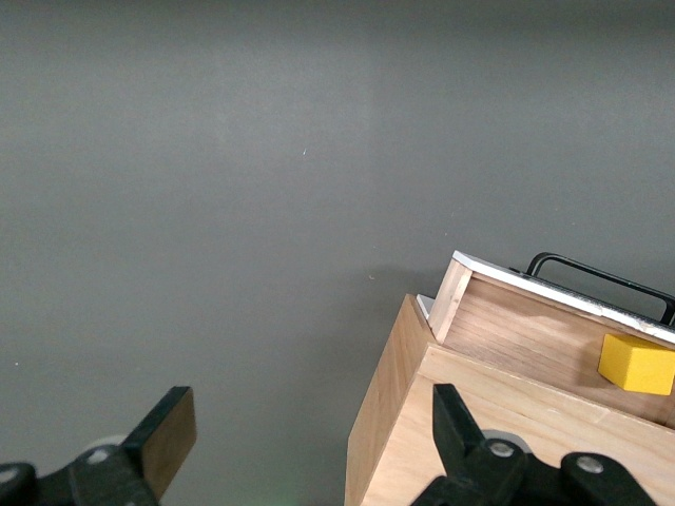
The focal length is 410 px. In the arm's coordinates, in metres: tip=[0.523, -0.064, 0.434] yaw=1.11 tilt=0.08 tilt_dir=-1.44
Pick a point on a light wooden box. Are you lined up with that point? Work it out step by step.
Light wooden box: pixel (517, 342)
Spot straight below the gripper: (354, 259)
Gap right in the picture ≈ 0.188 m
Gap up in the picture ≈ -0.077 m
Picture right, in the arm's axes = (cos(yaw), sin(yaw)) = (cos(1.11), sin(1.11)) = (0.445, 0.896)
Picture up, in the arm's axes = (-sin(yaw), cos(yaw)) = (-0.896, 0.445)
Move = gap right · picture right + gap up · picture up = 0.188 · (0.445, 0.896) + (-0.077) · (-0.896, 0.445) = (0.153, 0.134) m
Goal = tip + move = (0.523, -0.064) + (0.153, 0.134) = (0.676, 0.070) m
Length of the move = √(0.153² + 0.134²) = 0.203 m
Lined up (within 0.02 m)? 0.203 ≥ 0.02, so no
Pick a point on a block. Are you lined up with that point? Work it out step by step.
Block: pixel (636, 364)
Spot straight below the gripper: (354, 259)
Gap right in the picture ≈ 0.282 m
Gap up in the picture ≈ -0.079 m
Picture right, in the arm's axes = (cos(yaw), sin(yaw)) = (cos(1.11), sin(1.11)) = (0.445, 0.896)
Picture up, in the arm's axes = (-sin(yaw), cos(yaw)) = (-0.896, 0.445)
Move = gap right · picture right + gap up · picture up = 0.282 · (0.445, 0.896) + (-0.079) · (-0.896, 0.445) = (0.196, 0.218) m
Goal = tip + move = (0.523, -0.064) + (0.196, 0.218) = (0.719, 0.154) m
Length of the move = √(0.196² + 0.218²) = 0.293 m
Lined up (within 0.02 m)? 0.293 ≥ 0.02, so no
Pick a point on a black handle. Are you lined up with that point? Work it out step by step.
Black handle: pixel (535, 266)
Spot straight below the gripper: (354, 259)
Gap right in the picture ≈ 0.234 m
Gap up in the picture ≈ -0.002 m
Picture right, in the arm's axes = (cos(yaw), sin(yaw)) = (cos(1.11), sin(1.11)) = (0.445, 0.896)
Picture up, in the arm's axes = (-sin(yaw), cos(yaw)) = (-0.896, 0.445)
Move = gap right · picture right + gap up · picture up = 0.234 · (0.445, 0.896) + (-0.002) · (-0.896, 0.445) = (0.106, 0.209) m
Goal = tip + move = (0.523, -0.064) + (0.106, 0.209) = (0.629, 0.145) m
Length of the move = √(0.106² + 0.209²) = 0.234 m
Lined up (within 0.02 m)? 0.234 ≥ 0.02, so no
